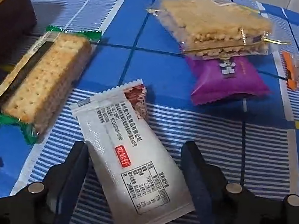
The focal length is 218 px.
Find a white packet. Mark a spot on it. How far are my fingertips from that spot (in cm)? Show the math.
Where the fingertips would meet: at (135, 147), depth ~ 12.9 cm
White packet: at (136, 159), depth ~ 11.1 cm
Ahead = object depth - fingertip depth = 11.1 - 12.9 = -1.8 cm
Right of the fingertips ~ 0.0 cm
Down from the fingertips ~ 0.2 cm
Distance = sqrt(ahead**2 + right**2 + down**2) = sqrt((-1.8)**2 + 0.0**2 + 0.2**2) = 1.8 cm
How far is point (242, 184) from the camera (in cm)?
10.9
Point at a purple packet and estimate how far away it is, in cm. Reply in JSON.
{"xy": [227, 77], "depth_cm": 12.9}
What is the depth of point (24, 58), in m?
0.159
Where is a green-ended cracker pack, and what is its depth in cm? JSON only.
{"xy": [44, 77], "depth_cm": 14.5}
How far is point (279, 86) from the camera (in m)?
0.154
